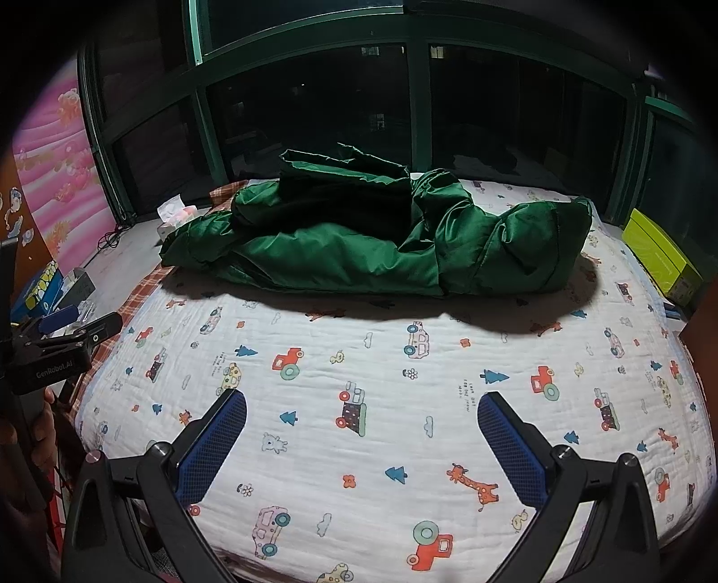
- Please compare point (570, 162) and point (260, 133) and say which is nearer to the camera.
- The nearer one is point (570, 162).
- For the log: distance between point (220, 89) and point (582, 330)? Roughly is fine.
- Roughly 38 in in a straight line.
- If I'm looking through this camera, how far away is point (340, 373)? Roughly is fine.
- 11 in from the camera.
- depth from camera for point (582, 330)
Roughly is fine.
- 11 in or so.
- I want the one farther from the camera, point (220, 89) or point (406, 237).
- Point (220, 89) is the farther one.
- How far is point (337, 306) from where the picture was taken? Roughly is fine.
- I'd say 14 in.
